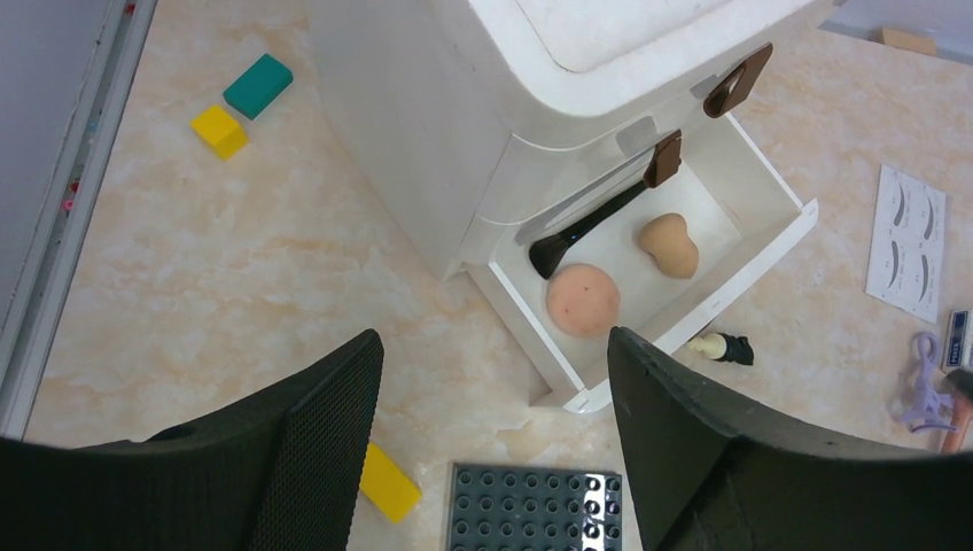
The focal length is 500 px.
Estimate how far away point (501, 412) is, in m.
0.37
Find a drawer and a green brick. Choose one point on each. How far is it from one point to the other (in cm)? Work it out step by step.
Drawer: pixel (741, 209), depth ≈ 43.0 cm
Green brick: pixel (262, 83), depth ≈ 38.5 cm
Gap in the image plane ≈ 40.8 cm
Depth gap = 43.0 - 38.5 = 4.5 cm
Total distance = √(gap in the image plane² + depth gap²) = √(40.8² + 4.5²) = 41.0 cm
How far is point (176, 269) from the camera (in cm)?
35.1
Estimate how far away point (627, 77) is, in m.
0.16
